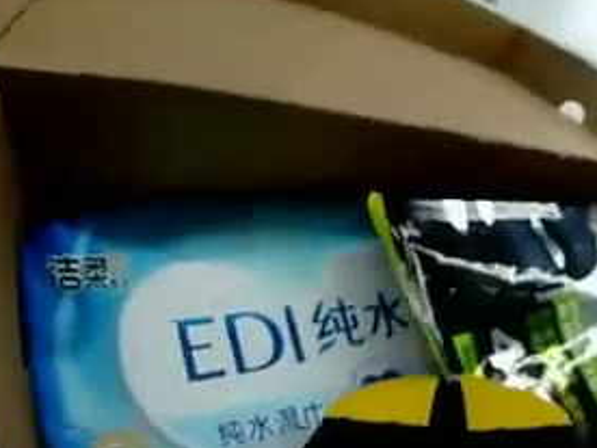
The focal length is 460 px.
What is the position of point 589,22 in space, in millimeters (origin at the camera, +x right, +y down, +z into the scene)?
(408, -290, 509)

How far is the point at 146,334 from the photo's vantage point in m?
0.122

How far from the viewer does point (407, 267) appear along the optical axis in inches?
4.97

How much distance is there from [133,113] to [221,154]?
29mm

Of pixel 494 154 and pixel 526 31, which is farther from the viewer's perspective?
pixel 526 31

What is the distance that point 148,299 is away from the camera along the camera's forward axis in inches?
4.96

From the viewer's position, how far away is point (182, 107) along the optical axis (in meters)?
0.102

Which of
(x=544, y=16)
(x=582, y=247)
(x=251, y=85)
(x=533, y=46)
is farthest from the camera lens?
(x=544, y=16)

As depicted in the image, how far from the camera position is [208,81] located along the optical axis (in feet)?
0.335

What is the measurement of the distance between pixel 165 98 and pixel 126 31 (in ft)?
0.110

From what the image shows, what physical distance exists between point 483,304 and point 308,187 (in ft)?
0.217

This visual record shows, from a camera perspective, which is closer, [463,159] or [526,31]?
[463,159]

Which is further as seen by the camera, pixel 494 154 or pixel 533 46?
pixel 533 46

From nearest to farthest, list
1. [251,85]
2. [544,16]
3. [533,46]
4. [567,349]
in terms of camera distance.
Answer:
[251,85], [567,349], [533,46], [544,16]

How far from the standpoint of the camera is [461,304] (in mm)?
127

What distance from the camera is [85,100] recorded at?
9.4 cm

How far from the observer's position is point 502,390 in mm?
91

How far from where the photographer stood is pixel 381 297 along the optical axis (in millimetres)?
149

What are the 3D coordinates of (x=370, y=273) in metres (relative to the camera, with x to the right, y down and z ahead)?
(0.024, 0.017, 0.151)

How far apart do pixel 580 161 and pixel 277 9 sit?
158 millimetres

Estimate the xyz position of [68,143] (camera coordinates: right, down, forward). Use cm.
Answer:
(-6.0, -1.7, 10.5)

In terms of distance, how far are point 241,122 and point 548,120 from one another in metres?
0.177

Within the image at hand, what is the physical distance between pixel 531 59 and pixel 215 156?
0.865 ft
